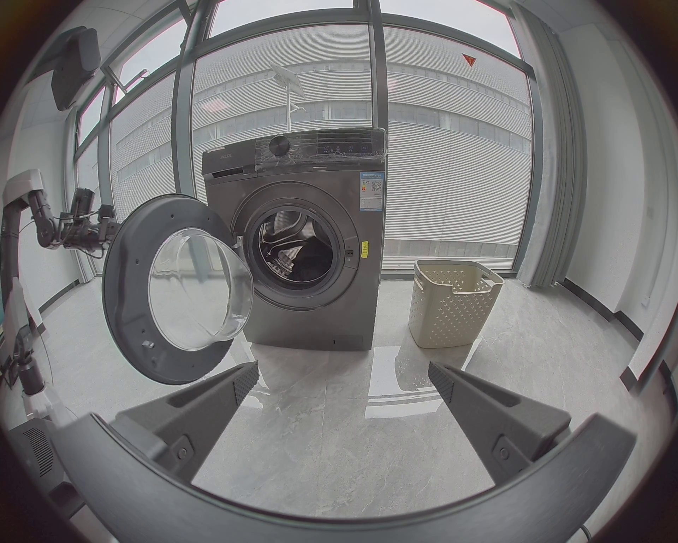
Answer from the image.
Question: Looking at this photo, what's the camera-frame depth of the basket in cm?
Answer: 63.8

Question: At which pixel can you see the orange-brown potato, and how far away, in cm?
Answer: no orange-brown potato in view

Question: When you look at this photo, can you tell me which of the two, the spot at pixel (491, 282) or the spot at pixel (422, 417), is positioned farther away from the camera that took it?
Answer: spot at pixel (491, 282)

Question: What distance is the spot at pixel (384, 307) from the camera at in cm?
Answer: 108.3

